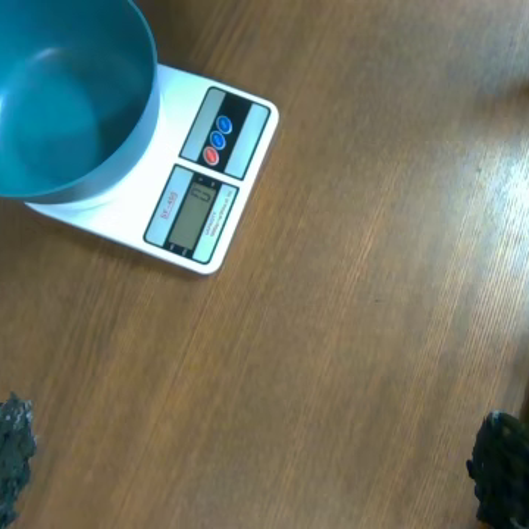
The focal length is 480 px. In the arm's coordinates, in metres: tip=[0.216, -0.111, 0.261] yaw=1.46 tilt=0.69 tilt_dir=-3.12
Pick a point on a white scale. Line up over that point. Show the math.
White scale: at (169, 212)
Spot straight below the gripper: (295, 391)
Offset right in the picture ≈ -0.097 m
Offset up in the picture ≈ 0.135 m
Picture right, in the arm's axes = (cos(yaw), sin(yaw)) = (cos(1.46), sin(1.46)) = (0.111, 0.994)
Picture up, in the arm's axes = (-sin(yaw), cos(yaw)) = (-0.994, 0.111)
Move = offset right × picture right + offset up × picture up = -0.097 × (0.111, 0.994) + 0.135 × (-0.994, 0.111) = (-0.145, -0.081) m
Goal = tip + move = (0.216, -0.111) + (-0.145, -0.081) = (0.071, -0.192) m
Length of the move = √((-0.145)² + (-0.081)²) = 0.166 m
Lined up before the move (within 0.02 m)? 0.166 ≥ 0.02, so no
